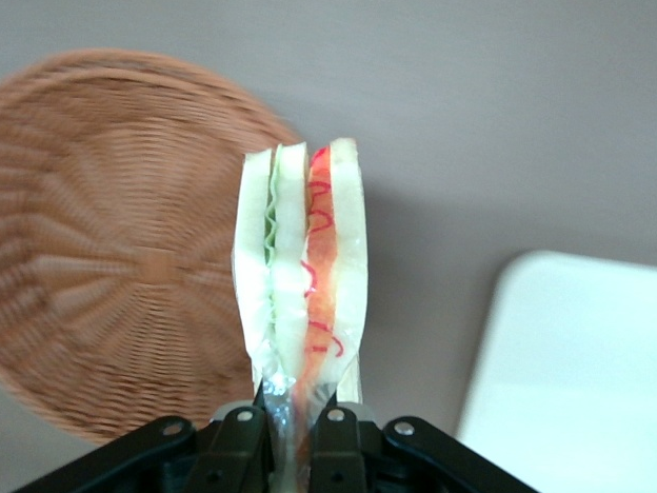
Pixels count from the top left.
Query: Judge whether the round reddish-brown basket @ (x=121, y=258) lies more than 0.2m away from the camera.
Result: yes
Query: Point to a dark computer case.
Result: This photo doesn't show any dark computer case.
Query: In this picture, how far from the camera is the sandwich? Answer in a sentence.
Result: From where the picture was taken, the sandwich is about 0.135m away.
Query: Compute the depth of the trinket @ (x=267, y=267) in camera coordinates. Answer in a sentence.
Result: I don't see a trinket.
